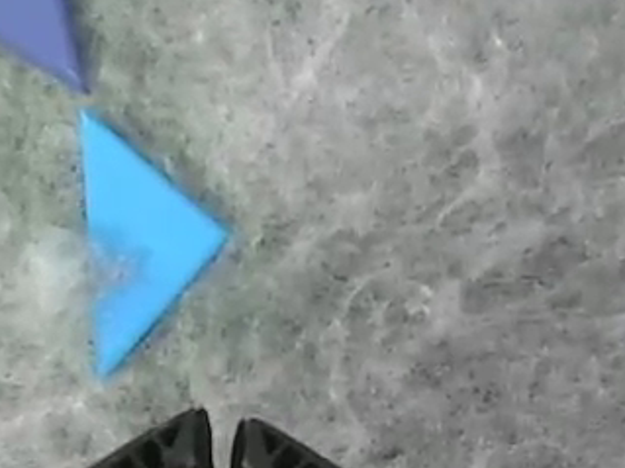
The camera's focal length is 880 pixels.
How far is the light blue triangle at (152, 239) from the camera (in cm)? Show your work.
Actual span ≈ 2.4 cm
Edge pixels: (90, 244), (226, 234)
Span in the image = √((226 - 90)² + (244 - 234)²) = 136 px
Distance from the camera = focal length × actual span / span in the image = 880 × 2.4 / 136 = 15.5 cm
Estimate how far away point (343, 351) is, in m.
0.163
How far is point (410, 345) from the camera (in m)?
0.164
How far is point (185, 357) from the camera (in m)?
0.163
